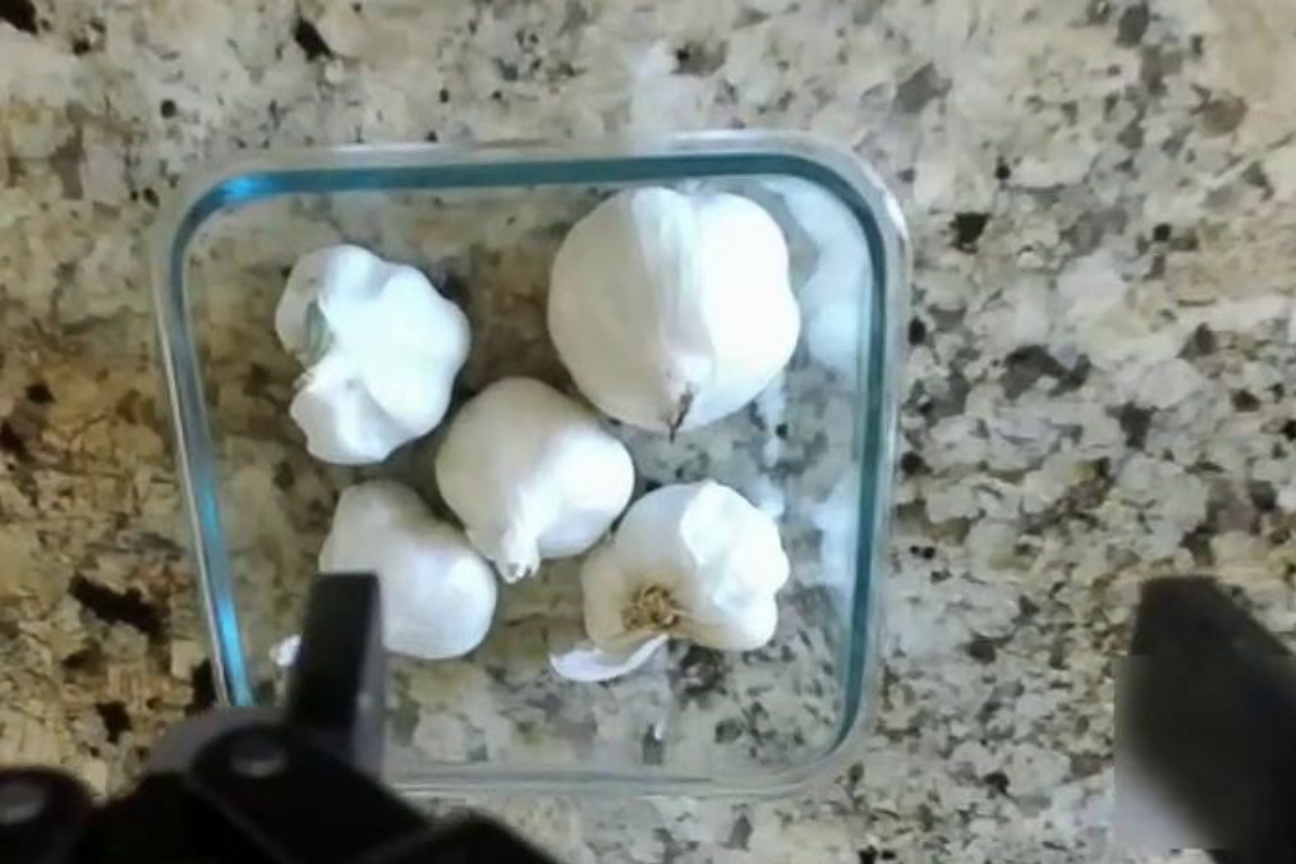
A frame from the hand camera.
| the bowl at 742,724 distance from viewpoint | 41.2 centimeters |
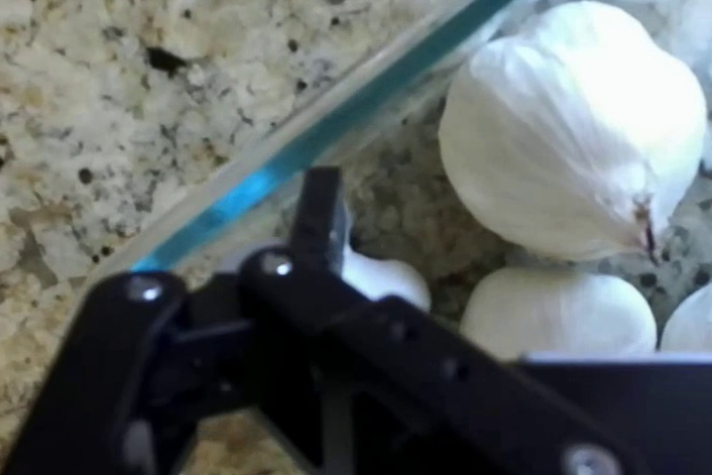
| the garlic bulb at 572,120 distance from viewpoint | 15.4 centimeters |
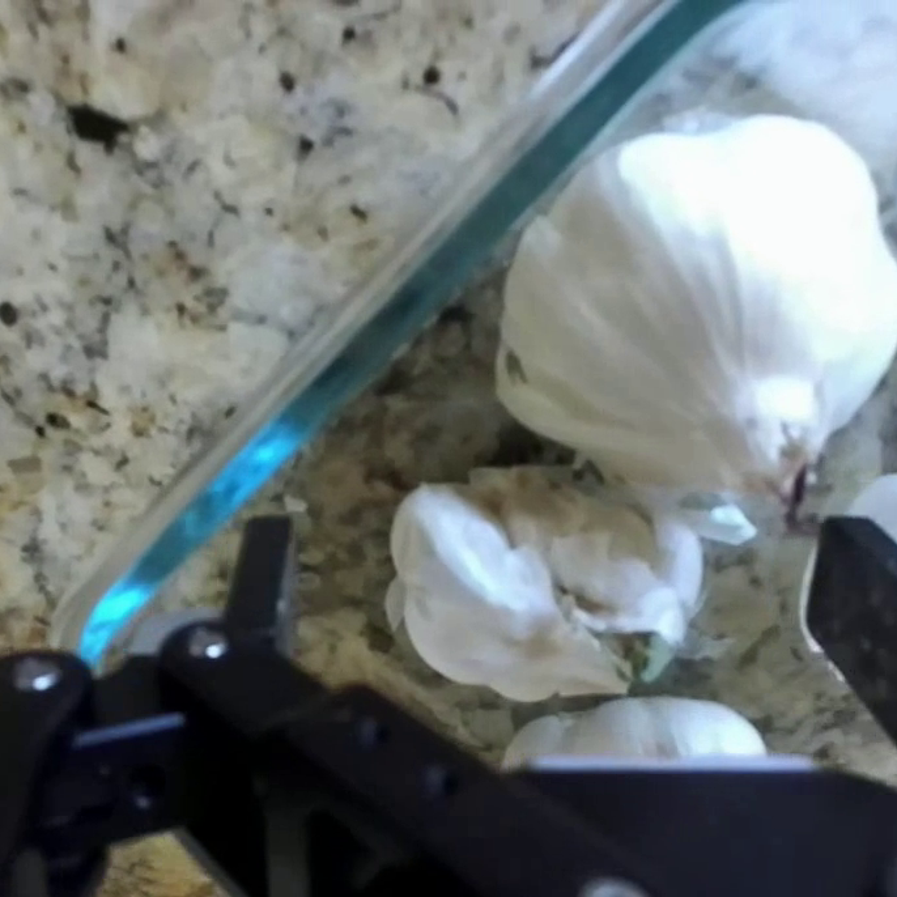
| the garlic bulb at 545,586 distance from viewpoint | 16.2 centimeters |
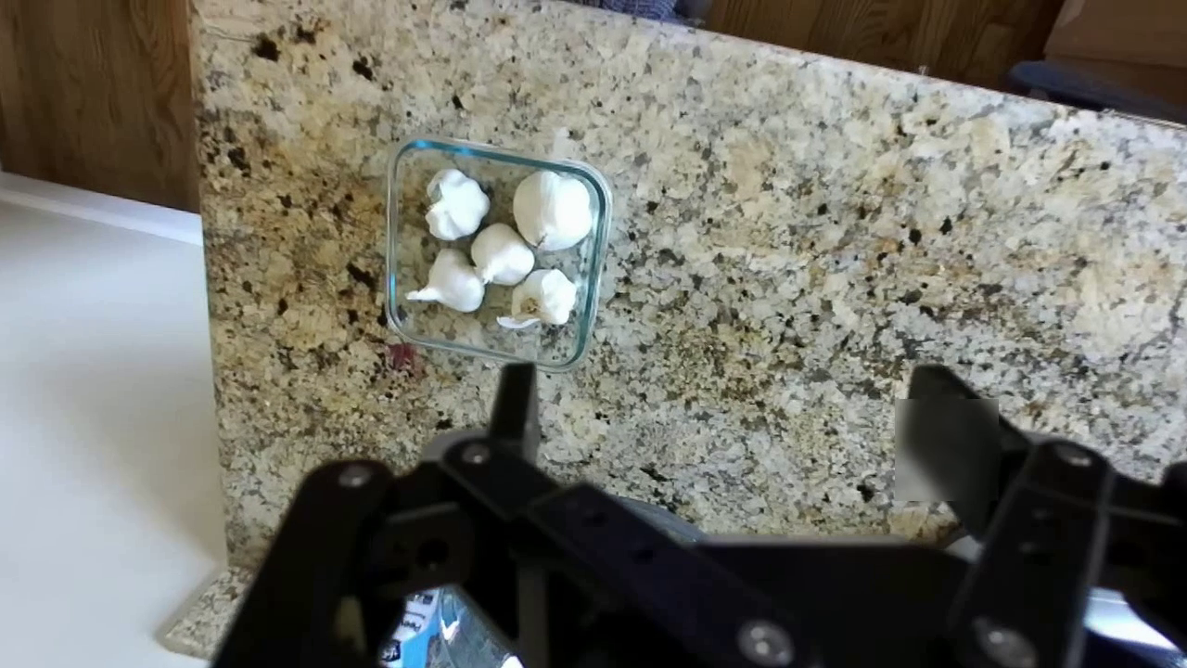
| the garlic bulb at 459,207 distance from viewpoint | 51.3 centimeters |
